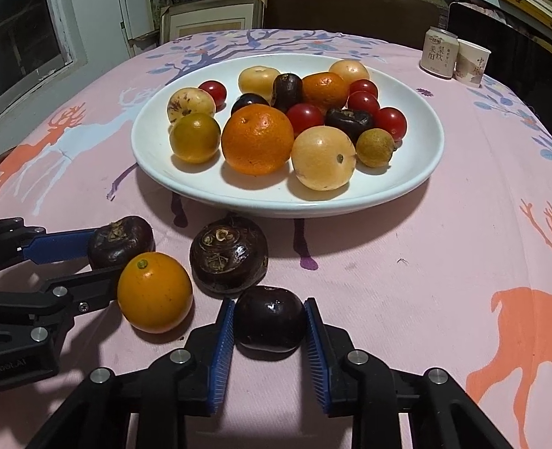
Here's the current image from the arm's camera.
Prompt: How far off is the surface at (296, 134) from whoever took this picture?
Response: Roughly 18.9 centimetres.

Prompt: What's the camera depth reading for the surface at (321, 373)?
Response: Roughly 7.5 centimetres.

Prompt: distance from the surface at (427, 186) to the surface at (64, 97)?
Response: Roughly 150.4 centimetres.

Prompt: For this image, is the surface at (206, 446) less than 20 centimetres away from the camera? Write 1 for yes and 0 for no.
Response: 1

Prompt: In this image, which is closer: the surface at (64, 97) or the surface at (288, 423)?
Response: The surface at (288, 423).

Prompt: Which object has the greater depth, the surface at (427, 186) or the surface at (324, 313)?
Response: The surface at (427, 186).

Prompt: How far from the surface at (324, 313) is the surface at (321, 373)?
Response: Roughly 5.5 centimetres.

